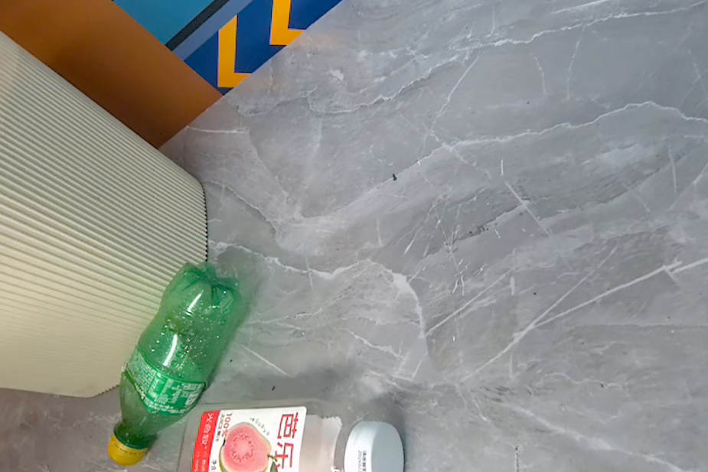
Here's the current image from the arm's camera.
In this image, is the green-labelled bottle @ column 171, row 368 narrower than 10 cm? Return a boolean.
True
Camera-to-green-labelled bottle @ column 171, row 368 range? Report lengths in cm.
39.4 cm.
